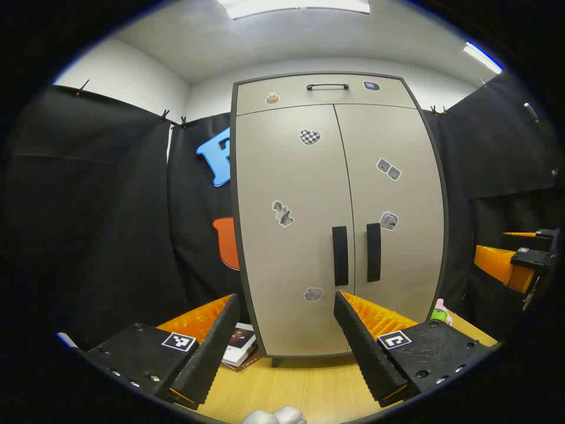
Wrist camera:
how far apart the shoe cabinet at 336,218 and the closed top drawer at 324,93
approx. 35 cm

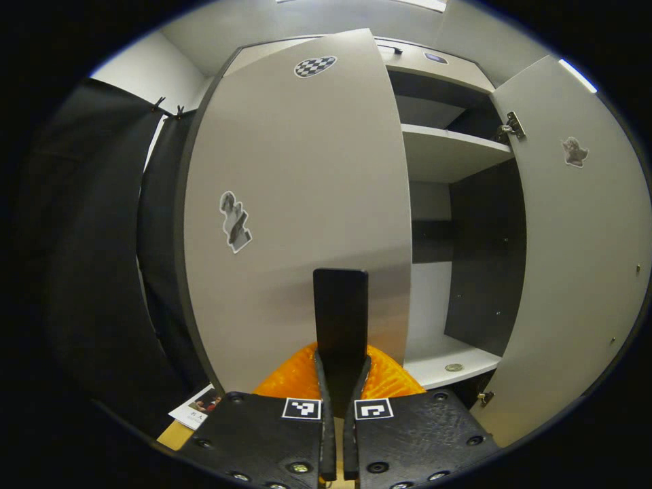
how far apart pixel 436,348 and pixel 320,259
approx. 42 cm

